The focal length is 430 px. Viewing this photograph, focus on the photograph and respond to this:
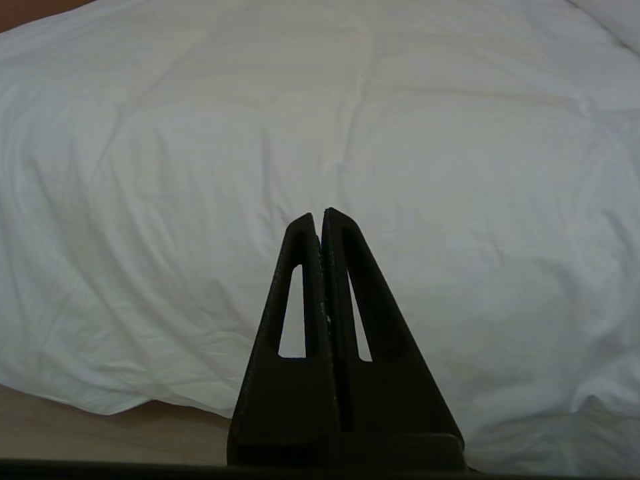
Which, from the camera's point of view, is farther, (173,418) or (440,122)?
(173,418)

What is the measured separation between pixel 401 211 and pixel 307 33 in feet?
1.677

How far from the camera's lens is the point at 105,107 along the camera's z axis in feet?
1.802

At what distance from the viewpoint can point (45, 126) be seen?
52.8 centimetres

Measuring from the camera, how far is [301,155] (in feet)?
1.653

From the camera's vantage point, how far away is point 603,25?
907mm

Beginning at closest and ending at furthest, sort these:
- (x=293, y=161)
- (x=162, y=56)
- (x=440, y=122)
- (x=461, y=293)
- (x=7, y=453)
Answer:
(x=461, y=293) → (x=293, y=161) → (x=440, y=122) → (x=162, y=56) → (x=7, y=453)

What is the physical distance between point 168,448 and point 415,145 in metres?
0.702

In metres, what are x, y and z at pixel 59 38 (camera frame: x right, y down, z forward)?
(-0.474, -0.368, 0.752)

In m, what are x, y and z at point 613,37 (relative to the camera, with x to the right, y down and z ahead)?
(0.539, -0.373, 0.850)

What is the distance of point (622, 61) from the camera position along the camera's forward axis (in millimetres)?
743

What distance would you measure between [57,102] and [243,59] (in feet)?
0.951

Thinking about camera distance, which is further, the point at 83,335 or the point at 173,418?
the point at 173,418

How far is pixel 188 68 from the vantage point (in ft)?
2.147

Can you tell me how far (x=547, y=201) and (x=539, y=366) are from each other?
6.70 inches

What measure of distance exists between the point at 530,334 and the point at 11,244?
2.030ft

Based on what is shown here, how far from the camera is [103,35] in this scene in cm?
76.9

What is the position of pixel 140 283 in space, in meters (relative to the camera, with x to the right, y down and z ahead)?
(-0.216, 0.053, 0.506)

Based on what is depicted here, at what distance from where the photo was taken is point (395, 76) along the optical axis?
660 millimetres

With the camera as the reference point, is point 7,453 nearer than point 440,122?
No

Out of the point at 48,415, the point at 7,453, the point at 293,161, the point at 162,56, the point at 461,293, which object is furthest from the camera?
the point at 48,415

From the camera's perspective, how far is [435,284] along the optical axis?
0.458 m

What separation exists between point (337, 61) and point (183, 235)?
0.395 meters
